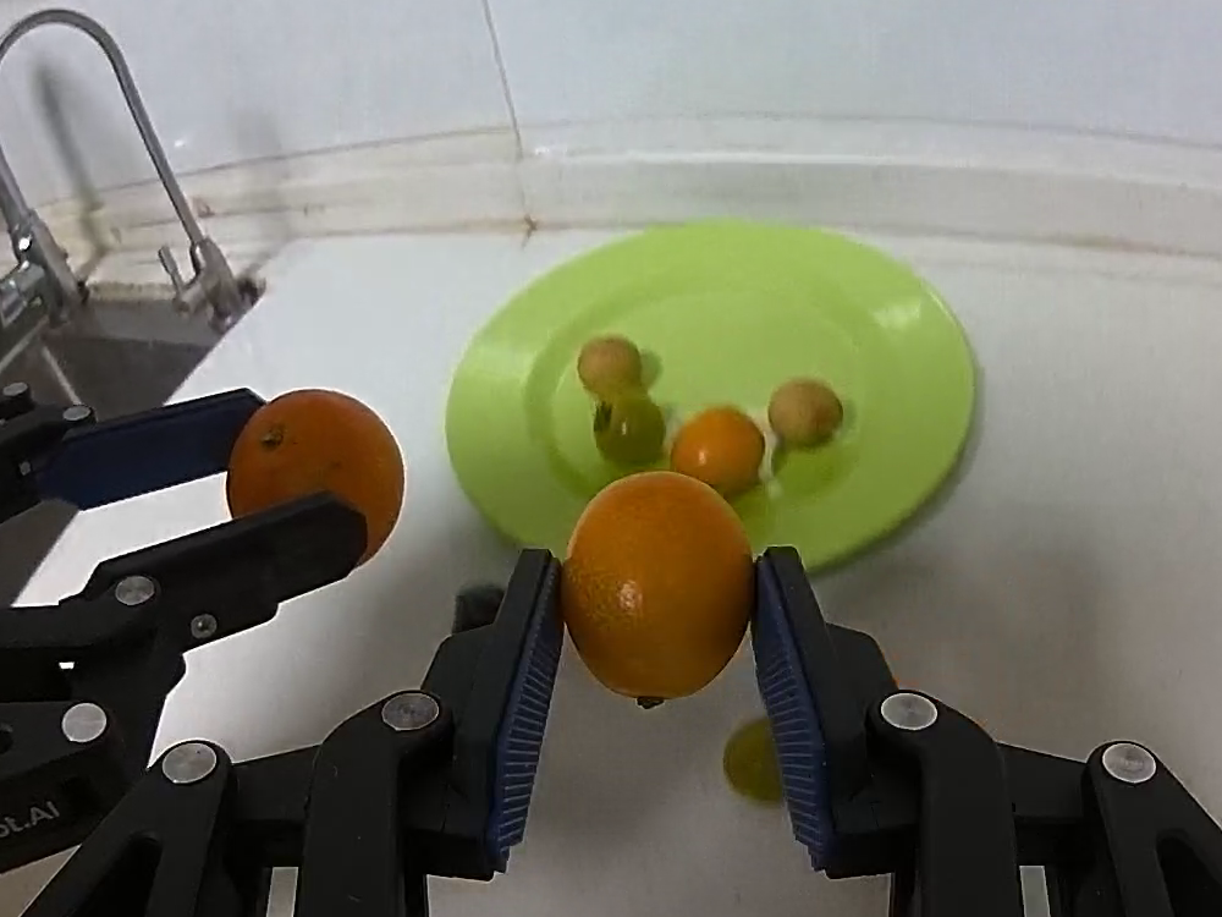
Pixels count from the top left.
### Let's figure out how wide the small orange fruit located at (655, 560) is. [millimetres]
28 mm wide.

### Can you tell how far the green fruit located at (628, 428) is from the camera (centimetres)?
Maybe 27.1 cm.

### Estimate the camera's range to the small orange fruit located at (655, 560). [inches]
It's roughly 4.1 in from the lens.

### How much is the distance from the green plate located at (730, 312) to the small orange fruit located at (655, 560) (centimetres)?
24.9 cm or so.

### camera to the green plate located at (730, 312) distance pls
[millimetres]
The green plate located at (730, 312) sits about 346 mm away.

